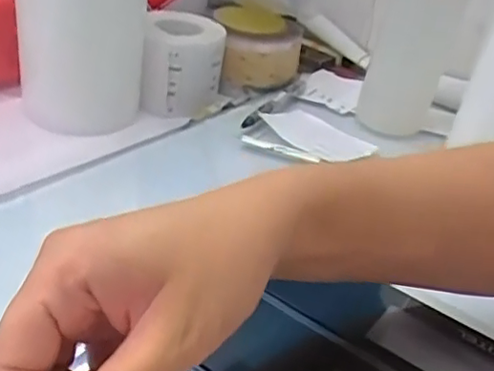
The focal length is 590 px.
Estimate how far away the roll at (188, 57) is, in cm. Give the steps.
Opposite edges: (182, 12), (182, 117)
True span: about 10.5 cm
Span in pixels = 117 - 12 = 105 px
Distance = focal length * true span / span in pixels = 590 * 10.5 / 105 = 59.0 cm
